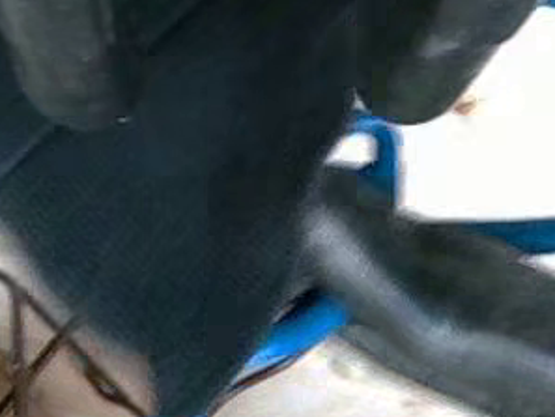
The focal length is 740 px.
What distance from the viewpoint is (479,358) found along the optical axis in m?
0.168

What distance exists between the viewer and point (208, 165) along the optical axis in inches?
4.87

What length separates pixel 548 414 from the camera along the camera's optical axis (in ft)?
0.574

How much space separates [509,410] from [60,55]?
140 millimetres

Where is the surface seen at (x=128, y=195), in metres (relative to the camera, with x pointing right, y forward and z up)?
(-0.024, 0.119, 0.002)

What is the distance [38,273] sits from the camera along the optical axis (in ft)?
0.390

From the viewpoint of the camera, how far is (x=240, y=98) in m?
0.127

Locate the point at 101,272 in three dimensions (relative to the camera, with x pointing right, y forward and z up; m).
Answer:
(-0.027, 0.117, -0.010)

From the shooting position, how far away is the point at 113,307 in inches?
4.58

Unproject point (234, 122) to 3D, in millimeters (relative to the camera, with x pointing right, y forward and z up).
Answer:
(-7, 126, 15)

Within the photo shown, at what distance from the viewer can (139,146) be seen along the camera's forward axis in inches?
4.75

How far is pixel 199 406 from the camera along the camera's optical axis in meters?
0.119

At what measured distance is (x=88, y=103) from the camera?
91 mm
